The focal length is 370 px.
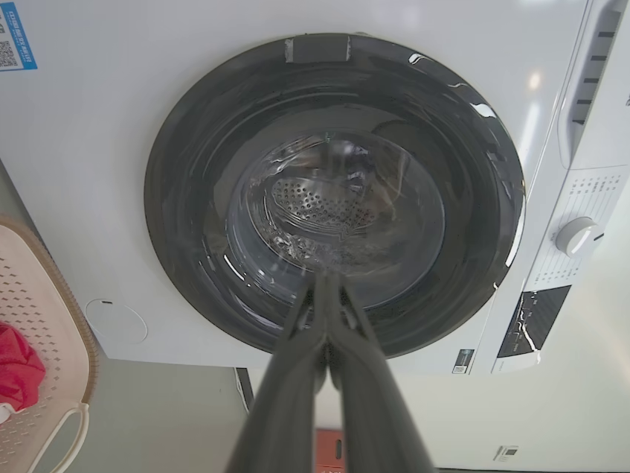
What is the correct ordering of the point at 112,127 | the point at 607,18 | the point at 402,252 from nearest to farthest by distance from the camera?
the point at 607,18 → the point at 112,127 → the point at 402,252

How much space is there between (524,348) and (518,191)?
34.6cm

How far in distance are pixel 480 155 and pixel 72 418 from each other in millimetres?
605

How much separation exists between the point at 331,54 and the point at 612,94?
330mm

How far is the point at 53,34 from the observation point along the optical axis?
37.2cm

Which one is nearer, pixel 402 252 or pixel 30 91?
pixel 30 91

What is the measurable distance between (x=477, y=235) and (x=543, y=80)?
0.655 ft

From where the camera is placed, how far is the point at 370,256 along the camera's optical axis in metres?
0.559

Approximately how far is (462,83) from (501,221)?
0.186 metres

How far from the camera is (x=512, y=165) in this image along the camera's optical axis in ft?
1.364

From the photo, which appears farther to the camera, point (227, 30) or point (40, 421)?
point (40, 421)

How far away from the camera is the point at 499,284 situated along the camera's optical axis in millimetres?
503

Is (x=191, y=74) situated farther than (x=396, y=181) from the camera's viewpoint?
No

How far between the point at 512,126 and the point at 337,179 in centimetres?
22.3

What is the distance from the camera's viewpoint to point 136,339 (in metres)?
0.654

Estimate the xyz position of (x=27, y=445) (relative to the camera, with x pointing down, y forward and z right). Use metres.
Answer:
(0.248, 0.425, -0.340)

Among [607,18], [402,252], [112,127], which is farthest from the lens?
[402,252]

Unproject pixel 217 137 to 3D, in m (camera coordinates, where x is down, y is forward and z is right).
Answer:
(-0.114, 0.412, -0.112)

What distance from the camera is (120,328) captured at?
640mm

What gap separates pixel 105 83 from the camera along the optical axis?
39.7 centimetres

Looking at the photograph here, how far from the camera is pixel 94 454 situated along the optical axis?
2.201ft

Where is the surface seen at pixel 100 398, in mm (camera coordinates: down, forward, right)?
(303, 681, -402)

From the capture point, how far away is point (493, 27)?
34.2cm
